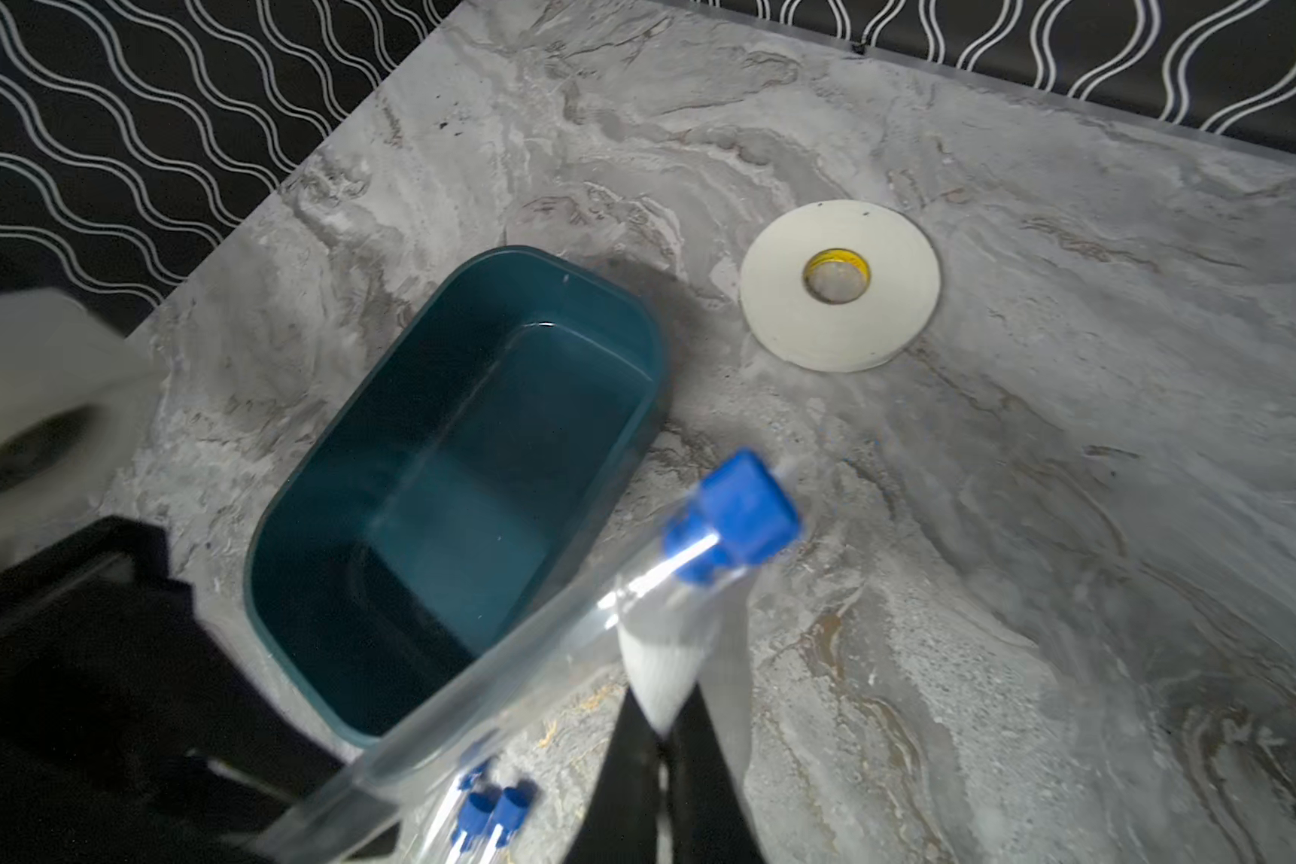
1. Compared with the white tape roll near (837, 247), which side edge of the frame is the blue cap near (511, 809) closer to, left or right?
left
2. Spin the picture a full turn in its own plane. Which side of the white tape roll is the blue cap near (511, 809) on then, left or right?
left
3. To grab the teal tray near (436, 517), should the gripper move toward the left or right side of the image?
left
